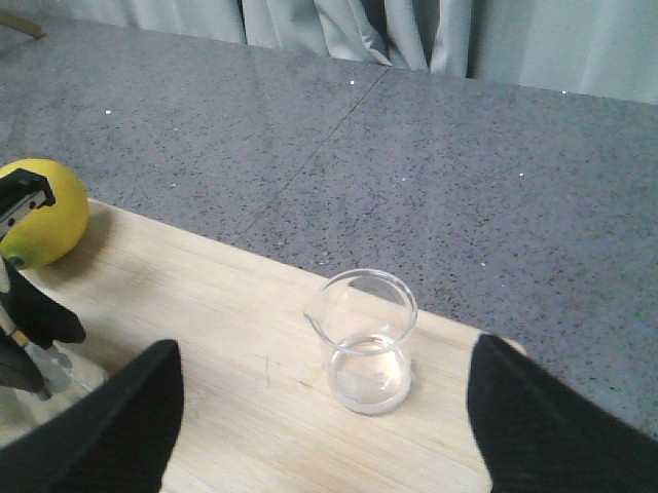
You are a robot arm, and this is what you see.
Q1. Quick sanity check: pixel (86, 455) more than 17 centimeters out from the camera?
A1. No

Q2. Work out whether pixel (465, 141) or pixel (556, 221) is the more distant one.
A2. Pixel (465, 141)

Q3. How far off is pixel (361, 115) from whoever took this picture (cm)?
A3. 50.5 centimeters

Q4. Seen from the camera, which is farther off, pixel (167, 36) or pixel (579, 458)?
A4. Pixel (167, 36)

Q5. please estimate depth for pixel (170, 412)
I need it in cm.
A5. 10.2 centimeters

